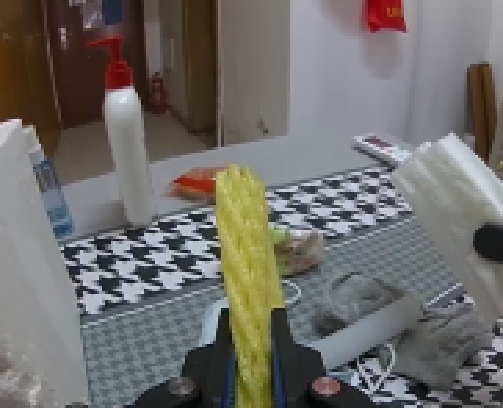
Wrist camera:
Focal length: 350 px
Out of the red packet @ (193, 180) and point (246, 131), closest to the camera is the red packet @ (193, 180).
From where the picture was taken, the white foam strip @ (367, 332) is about 0.2 meters away.
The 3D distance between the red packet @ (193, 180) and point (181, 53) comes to 2.7 meters.
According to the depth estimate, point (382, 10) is 1.3 meters from the camera.
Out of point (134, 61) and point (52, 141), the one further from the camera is point (134, 61).
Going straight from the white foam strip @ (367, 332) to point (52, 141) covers 3.1 meters.
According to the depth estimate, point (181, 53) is 2.7 meters from the camera.
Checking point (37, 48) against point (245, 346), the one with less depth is point (245, 346).
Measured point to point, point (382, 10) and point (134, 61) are 2.9 meters apart.
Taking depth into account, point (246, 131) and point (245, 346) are 1.8 meters apart.
